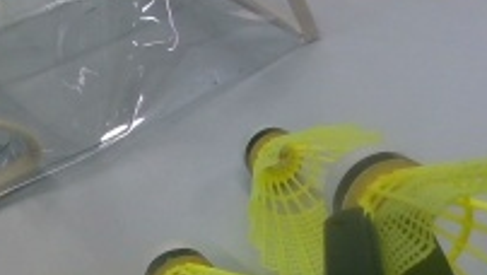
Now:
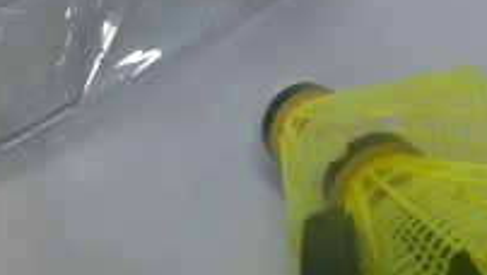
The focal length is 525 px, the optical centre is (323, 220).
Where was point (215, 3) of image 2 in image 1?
[219, 70]
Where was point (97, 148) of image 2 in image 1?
[137, 163]
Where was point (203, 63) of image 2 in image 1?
[211, 110]
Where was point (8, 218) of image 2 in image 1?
[76, 207]
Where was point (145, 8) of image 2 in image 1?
[167, 72]
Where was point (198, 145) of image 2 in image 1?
[210, 162]
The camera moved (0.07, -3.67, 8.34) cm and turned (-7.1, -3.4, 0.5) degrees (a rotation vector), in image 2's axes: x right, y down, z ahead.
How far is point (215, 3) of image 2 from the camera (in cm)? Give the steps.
Match in image 1: (219, 70)
Lens distortion: small
With the camera's turn undone = (219, 70) rotated by (7.1, 3.4, -0.5) degrees = (246, -1)
Parallax in x = 246 - 215 = 31 px
Pixels from centre = 246 - 323 = -77 px
Depth = (focal length * move right - pixels from centre * move ahead) / parallax = (525 * 0.07 - (-77) * 8.34) / 31 = (36.75 - (-642.18)) / 31 = 678.93 / 31 = 21.9 cm
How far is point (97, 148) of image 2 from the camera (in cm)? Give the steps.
Match in image 1: (137, 163)
Lens distortion: small
With the camera's turn undone = (137, 163) rotated by (7.1, 3.4, -0.5) degrees = (167, 99)
Parallax in x = 167 - 97 = 70 px
Pixels from centre = 167 - 323 = -156 px
Depth = (focal length * move right - pixels from centre * move ahead) / parallax = (525 * 0.07 - (-156) * 8.34) / 70 = (36.75 - (-1301.04)) / 70 = 1337.79 / 70 = 19.1 cm
